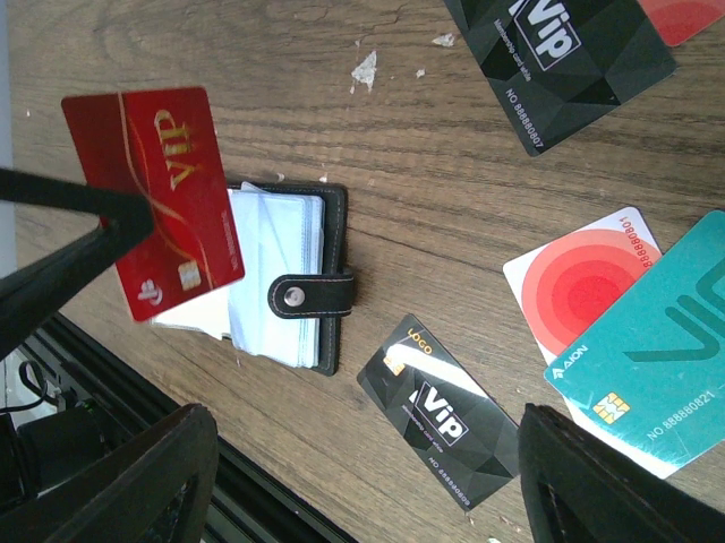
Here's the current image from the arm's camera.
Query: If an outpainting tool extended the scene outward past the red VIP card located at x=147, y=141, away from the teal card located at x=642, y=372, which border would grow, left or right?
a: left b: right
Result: a
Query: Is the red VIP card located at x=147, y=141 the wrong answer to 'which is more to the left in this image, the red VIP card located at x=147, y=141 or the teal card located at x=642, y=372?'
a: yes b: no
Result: b
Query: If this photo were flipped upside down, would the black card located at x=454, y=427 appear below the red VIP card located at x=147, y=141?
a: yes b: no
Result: b
